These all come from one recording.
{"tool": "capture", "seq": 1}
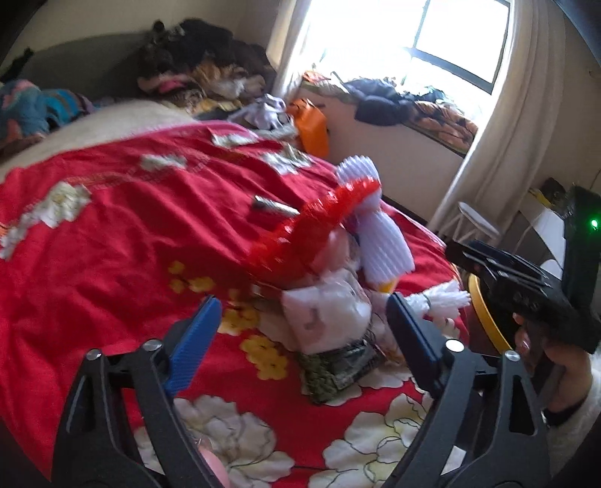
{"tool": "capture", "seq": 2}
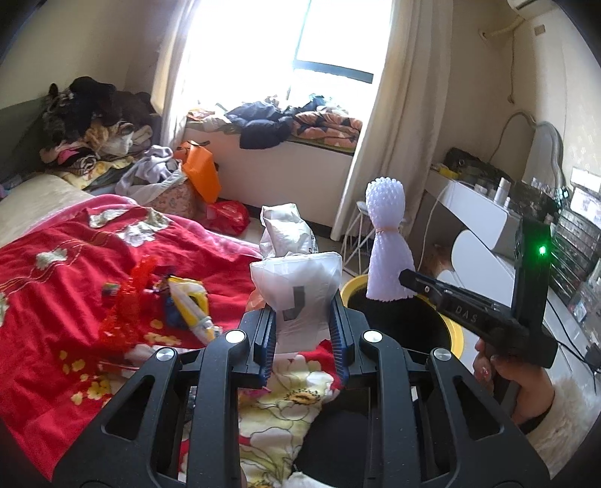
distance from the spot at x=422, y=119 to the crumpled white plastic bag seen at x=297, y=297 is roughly 1.495 m
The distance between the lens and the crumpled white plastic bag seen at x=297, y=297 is 0.100 m.
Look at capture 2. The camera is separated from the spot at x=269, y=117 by 1.454 m.
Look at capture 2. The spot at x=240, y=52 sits 1.821 m from the camera.
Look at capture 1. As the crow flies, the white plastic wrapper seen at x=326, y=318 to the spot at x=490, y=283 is 0.121 m.
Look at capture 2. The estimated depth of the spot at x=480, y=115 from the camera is 1.043 m.
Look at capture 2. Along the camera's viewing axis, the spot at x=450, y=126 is 1.157 m out.
